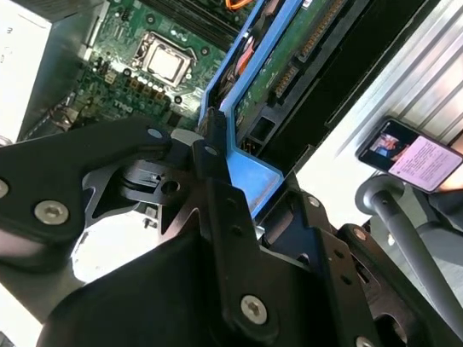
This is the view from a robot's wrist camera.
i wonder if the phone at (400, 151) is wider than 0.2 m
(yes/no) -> no
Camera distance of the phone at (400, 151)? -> Looks like 510 mm.
